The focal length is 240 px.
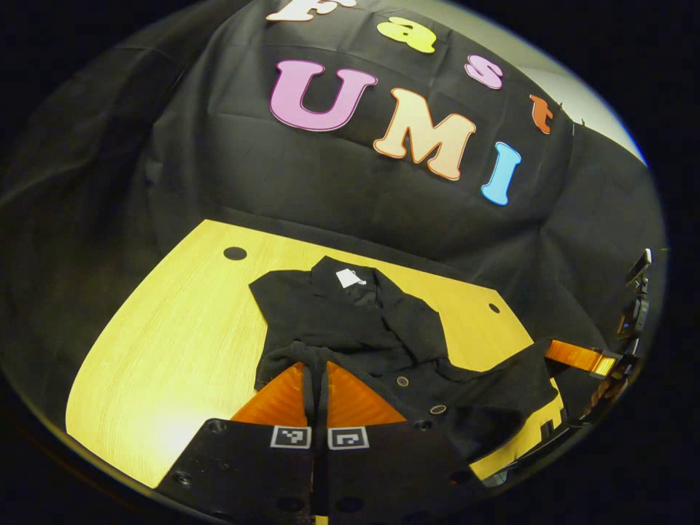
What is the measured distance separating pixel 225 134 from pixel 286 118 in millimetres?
209

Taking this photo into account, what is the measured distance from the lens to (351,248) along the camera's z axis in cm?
87.2

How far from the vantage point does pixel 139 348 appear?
0.19 m

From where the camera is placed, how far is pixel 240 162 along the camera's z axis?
2.060ft

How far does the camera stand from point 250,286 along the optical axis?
39.3 centimetres

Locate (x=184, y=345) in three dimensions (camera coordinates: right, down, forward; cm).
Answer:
(-21.8, 12.9, 23.2)

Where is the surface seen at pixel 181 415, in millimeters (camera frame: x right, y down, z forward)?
(-178, 196, 149)

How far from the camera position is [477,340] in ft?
1.61

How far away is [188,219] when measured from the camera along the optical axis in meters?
0.72

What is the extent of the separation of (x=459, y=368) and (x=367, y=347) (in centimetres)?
18.2

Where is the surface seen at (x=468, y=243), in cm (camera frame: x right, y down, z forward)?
(51.2, -9.4, 90.2)

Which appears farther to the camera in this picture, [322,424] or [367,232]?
[367,232]

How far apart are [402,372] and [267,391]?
0.28 meters

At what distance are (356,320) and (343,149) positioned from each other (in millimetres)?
572

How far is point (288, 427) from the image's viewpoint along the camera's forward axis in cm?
6.2

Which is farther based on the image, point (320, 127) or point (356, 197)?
point (356, 197)

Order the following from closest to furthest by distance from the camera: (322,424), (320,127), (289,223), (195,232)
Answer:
(322,424) → (195,232) → (320,127) → (289,223)

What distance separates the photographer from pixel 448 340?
17.93 inches

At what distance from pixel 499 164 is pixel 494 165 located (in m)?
0.03

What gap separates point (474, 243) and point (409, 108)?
664 mm

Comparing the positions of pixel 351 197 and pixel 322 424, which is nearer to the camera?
pixel 322 424

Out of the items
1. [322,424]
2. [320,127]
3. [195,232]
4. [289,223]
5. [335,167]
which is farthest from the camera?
[289,223]

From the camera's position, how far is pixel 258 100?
507mm
